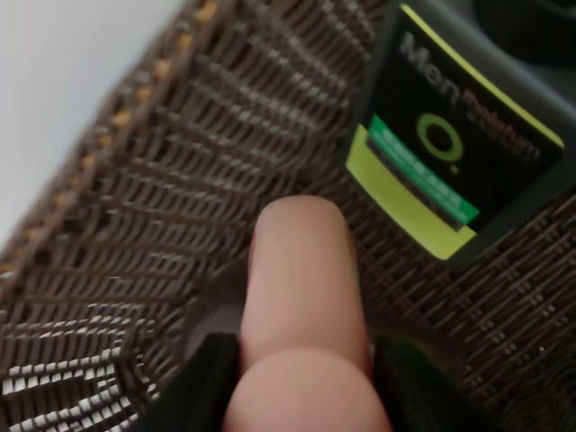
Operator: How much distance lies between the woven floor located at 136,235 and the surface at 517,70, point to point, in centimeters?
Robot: 17.0 cm
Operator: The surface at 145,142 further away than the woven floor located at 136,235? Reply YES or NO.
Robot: NO
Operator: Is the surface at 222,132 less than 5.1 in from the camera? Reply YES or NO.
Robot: NO
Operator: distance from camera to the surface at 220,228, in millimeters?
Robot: 258 mm
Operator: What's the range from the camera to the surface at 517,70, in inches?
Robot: 4.6 in
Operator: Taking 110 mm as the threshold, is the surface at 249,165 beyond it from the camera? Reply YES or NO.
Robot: YES
